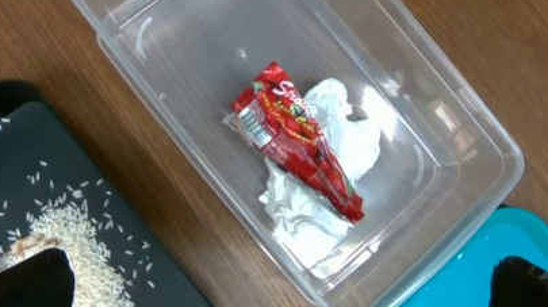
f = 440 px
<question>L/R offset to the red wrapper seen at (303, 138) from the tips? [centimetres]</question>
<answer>Right by 1.4 centimetres</answer>
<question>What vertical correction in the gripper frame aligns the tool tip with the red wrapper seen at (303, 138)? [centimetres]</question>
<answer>Down by 8.8 centimetres</answer>
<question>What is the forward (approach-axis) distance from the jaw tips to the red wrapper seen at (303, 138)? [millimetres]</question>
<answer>224 millimetres</answer>
